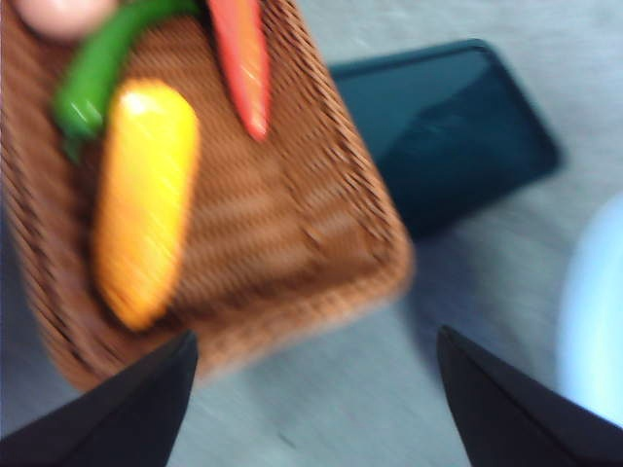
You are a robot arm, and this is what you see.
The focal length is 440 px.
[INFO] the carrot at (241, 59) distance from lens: 30.7 cm
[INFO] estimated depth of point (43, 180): 22.0 cm
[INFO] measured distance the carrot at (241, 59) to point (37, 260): 18.6 cm
